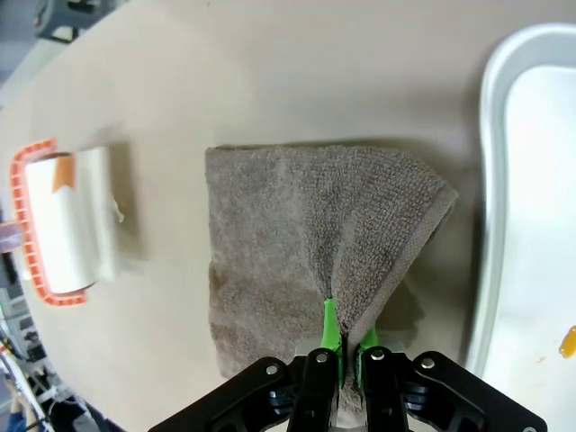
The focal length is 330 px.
Q1. Which one is closer up, point (274, 196) or point (355, 249)? Return JSON.
A1. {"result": "point (355, 249)"}

Q2. Is point (548, 220) or point (134, 66) the nearer one? Return JSON.
A2. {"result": "point (548, 220)"}

Q3. delta depth point (112, 335) vs point (449, 335)? [centimetres] Return JSON.
A3. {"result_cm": 18.1}

Q4. Say the depth of point (256, 223). [centimetres] Return JSON.
A4. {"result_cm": 18.7}

Q5. Tell me the distance between point (112, 335) and point (548, 220). [centimetres] Return JSON.
A5. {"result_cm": 43.3}

Q6. Between point (274, 196) and point (449, 335), what's the distance? [centimetres] Return JSON.
A6. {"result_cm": 13.1}

